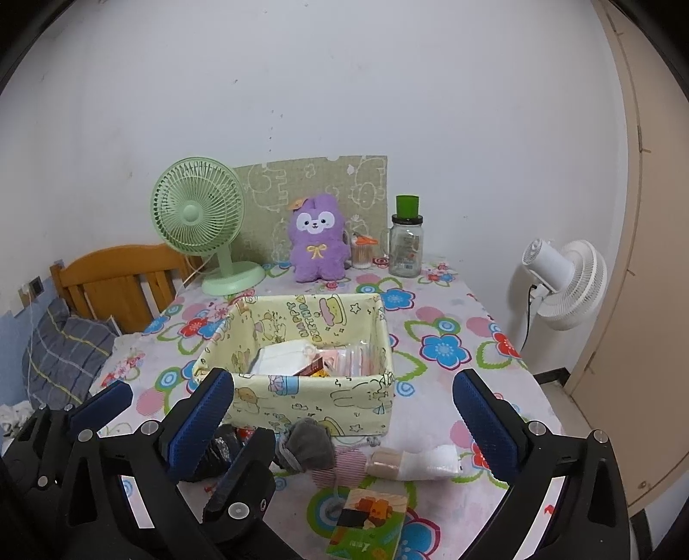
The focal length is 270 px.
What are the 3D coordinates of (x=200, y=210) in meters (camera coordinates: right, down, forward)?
(-0.282, -0.168, 0.453)

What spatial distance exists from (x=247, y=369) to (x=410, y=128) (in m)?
0.66

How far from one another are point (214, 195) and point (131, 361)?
14.15 inches

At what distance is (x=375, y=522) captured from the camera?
15.8cm

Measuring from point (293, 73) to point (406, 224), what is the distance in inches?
19.67

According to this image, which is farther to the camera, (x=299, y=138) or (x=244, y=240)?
(x=244, y=240)

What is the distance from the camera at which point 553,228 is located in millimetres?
685

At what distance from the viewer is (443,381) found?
328 millimetres

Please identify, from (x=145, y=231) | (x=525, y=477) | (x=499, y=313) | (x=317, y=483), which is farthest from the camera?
(x=499, y=313)

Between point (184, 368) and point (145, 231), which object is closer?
point (184, 368)

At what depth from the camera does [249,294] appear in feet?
1.94

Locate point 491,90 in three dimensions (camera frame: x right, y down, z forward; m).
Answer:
(0.425, -0.586, 0.496)

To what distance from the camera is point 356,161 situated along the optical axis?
24.67 inches

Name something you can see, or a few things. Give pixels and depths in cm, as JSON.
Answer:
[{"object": "counter", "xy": [452, 345], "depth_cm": 39.3}, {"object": "white fan", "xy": [564, 279], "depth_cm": 55.6}, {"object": "white-and-tan roll", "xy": [414, 463], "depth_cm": 21.5}, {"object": "small printed card box", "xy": [370, 517], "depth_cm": 16.3}, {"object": "grey sock", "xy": [308, 444], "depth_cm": 21.9}, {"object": "red-brown packet", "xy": [312, 368], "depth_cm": 26.0}]

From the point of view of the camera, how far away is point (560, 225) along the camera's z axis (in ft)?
2.22

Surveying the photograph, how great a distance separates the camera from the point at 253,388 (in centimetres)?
22.2

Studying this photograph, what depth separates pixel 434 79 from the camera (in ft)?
1.65

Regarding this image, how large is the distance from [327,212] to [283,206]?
142mm
